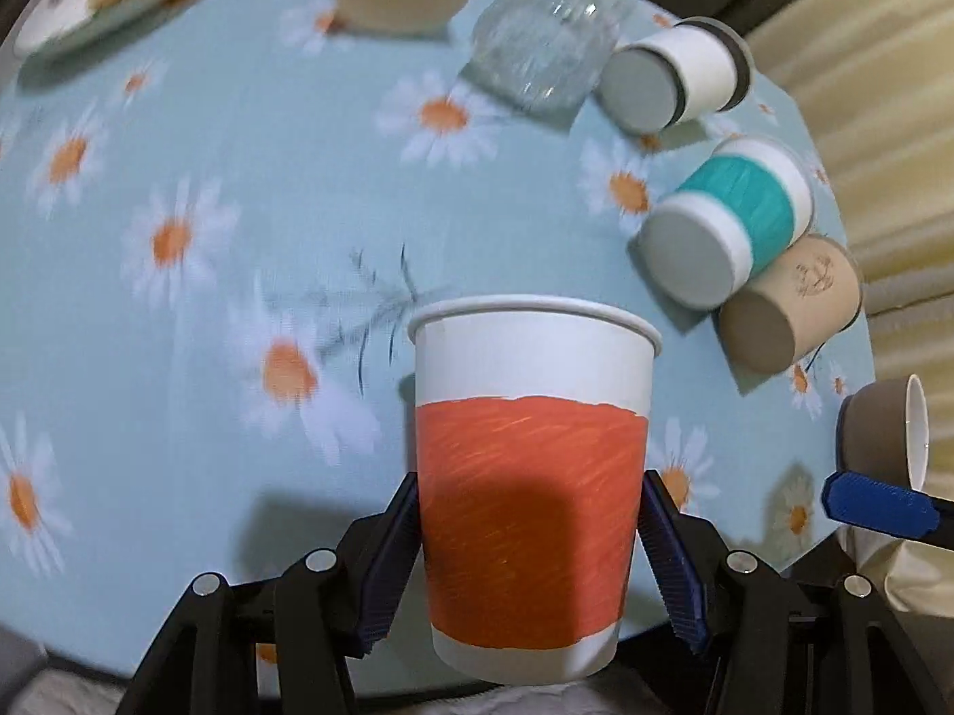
Imagine someone sliding the teal-sleeved cup at (745, 205) over to the orange-sleeved cup at (534, 391). Right or left, in the image?

left

is the tan paper cup at (805, 296) left or right of the orange-sleeved cup at (534, 391) in this picture?

right

Imagine the robot picked up the orange-sleeved cup at (534, 391) and placed it at the teal-sleeved cup at (745, 205). Would it have moved the object closer to the camera or farther from the camera?

farther

Given a 28 millimeters finger opening, is the orange-sleeved cup at (534, 391) narrow enough? (yes/no)

no

Within the camera frame, is the orange-sleeved cup at (534, 391) situated up or down from the teal-sleeved cup at (745, 205)?

down

Depth from the camera, the orange-sleeved cup at (534, 391) as reference: is the tan paper cup at (805, 296) closer or farther?

farther

